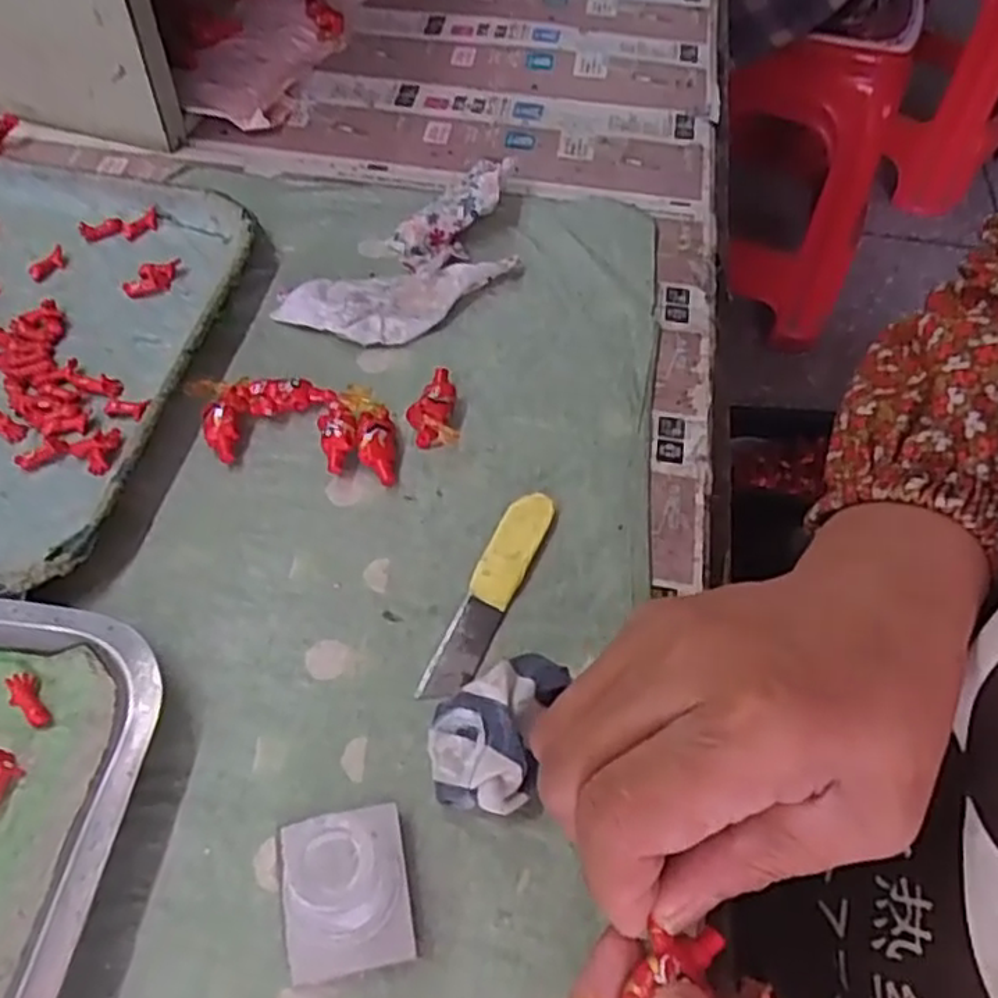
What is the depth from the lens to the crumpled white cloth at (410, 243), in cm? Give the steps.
Edge pixels: (275, 321), (513, 160)
Actual span across the line of sight ≈ 15.9 cm
Span in the image = √((513 − 275)² + (321 − 160)²) = 287 px
Focal length ≈ 840 px
Distance = focal length × actual span ÷ span in the image = 840 × 15.9 ÷ 287 = 46.5 cm
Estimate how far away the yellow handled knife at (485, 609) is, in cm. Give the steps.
Edge pixels: (540, 493), (437, 700)
Actual span across the line of sight ≈ 9.8 cm
Span in the image = √((540 − 437)² + (700 − 493)²) = 231 px
Distance = focal length × actual span ÷ span in the image = 840 × 9.8 ÷ 231 = 35.6 cm
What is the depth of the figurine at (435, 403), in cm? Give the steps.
Edge pixels: (437, 367), (441, 446)
Actual span across the line of sight ≈ 3.8 cm
Span in the image = √((441 − 437)² + (446 − 367)²) = 79 px
Distance = focal length × actual span ÷ span in the image = 840 × 3.8 ÷ 79 = 40.4 cm
